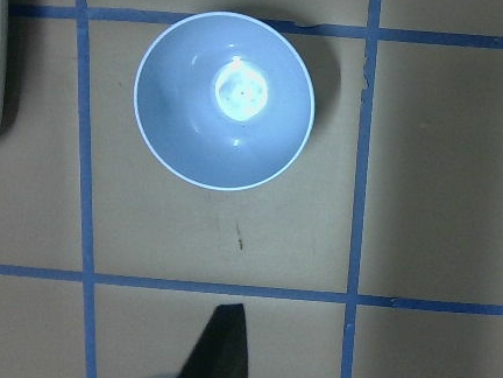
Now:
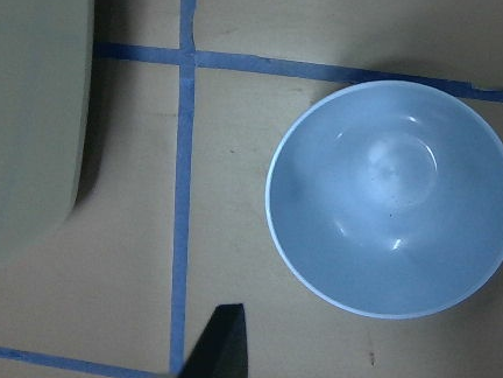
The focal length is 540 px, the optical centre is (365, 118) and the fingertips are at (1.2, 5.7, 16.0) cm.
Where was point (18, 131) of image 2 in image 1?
out of view
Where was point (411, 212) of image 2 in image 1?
[252, 118]
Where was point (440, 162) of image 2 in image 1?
[268, 79]
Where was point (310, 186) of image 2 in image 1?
[175, 101]
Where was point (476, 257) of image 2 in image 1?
[293, 141]
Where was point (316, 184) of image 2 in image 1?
[180, 100]
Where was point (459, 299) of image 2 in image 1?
[283, 168]
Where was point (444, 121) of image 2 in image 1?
[265, 46]
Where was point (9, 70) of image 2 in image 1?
out of view
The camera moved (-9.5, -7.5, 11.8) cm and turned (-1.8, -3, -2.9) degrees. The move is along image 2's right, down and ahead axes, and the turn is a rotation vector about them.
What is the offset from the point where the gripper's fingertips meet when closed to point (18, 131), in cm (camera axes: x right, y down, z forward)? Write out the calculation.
In image 1: out of view, so can't triangulate
Estimated depth ≈ 28.5 cm
Right of the camera = (x - centre x) × depth / focal length = (18 - 365) × 28.5 / 540 = -18.3 cm
Down from the camera = (y - centre y) × depth / focal length = (131 - 118) × 28.5 / 540 = 0.7 cm
From the fingertips = (right, down, depth) - fingertips = (-18.3, 0.7, 28.5) - (1.2, 5.7, 16.0) = (-19.5, -5.0, 12.5) cm
Between the fingers? no
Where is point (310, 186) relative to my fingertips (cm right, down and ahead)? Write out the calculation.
In image 1: (175, 101)
Lens distortion: small
With the camera's turn undone = (175, 101) rotated by (1.8, 3, 2.9) degrees = (207, 76)
Parallax in y = 76 - 186 = -110 px
Pixels from centre = 76 - 118 = -42 px
Depth = (focal length × move down - pixels from centre × move ahead) / parallax = (540 × (-7.5) - (-42) × 11.8) / (-110) = (-4050 - (-495.6)) / (-110) = -3554.4 / (-110) = 32.3 cm
Right of the camera = (x - centre x) × depth / focal length = (310 - 365) × 32.3 / 540 = -3.3 cm
Down from the camera = (y - centre y) × depth / focal length = (186 - 118) × 32.3 / 540 = 4.1 cm
From the fingertips = (right, down, depth) - fingertips = (-3.3, 4.1, 32.3) - (1.2, 5.7, 16.0) = (-4.5, -1.6, 16.3) cm
Between the fingers? no
